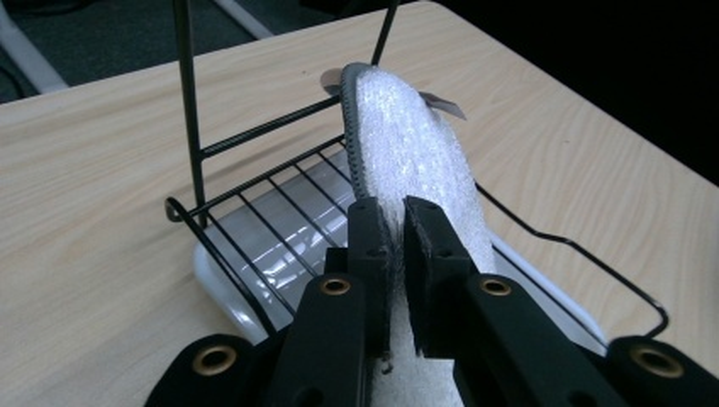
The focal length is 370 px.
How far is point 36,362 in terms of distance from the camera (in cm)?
14.3

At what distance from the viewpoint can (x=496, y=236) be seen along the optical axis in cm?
23.3

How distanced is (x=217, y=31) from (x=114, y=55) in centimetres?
39.7

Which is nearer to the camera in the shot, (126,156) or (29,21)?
(126,156)

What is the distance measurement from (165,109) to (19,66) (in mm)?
1238

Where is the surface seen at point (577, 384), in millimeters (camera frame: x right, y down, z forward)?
(29, 24, 48)

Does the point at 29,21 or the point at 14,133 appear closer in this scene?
the point at 14,133

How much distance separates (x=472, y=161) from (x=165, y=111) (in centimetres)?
22.6

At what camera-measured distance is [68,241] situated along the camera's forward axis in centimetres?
17.4

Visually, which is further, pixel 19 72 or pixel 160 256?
pixel 19 72

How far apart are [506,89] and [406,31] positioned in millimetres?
125

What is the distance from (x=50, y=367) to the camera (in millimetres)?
144

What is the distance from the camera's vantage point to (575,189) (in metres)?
0.311

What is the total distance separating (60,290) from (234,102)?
156mm

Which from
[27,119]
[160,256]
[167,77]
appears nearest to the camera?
[160,256]

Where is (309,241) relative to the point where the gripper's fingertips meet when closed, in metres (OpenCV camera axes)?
(-0.036, 0.012, 0.079)

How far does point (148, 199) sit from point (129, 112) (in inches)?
2.81

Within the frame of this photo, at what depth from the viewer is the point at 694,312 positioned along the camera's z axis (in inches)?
10.27

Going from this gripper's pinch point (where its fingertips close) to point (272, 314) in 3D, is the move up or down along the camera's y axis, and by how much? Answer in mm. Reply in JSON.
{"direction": "down", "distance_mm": 42}

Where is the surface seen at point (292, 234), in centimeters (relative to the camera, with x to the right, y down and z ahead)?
(-3.5, 1.6, 19.1)

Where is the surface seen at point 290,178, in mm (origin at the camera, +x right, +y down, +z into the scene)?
(-39, -14, 209)

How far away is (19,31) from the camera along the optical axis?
3.748 ft

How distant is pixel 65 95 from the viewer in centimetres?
22.6

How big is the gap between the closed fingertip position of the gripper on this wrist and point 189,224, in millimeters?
76

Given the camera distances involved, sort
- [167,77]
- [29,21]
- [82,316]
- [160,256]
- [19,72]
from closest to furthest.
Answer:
[82,316] < [160,256] < [167,77] < [19,72] < [29,21]

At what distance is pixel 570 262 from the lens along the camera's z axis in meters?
0.257

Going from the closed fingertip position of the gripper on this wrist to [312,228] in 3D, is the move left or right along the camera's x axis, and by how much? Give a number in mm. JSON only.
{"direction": "left", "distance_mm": 35}
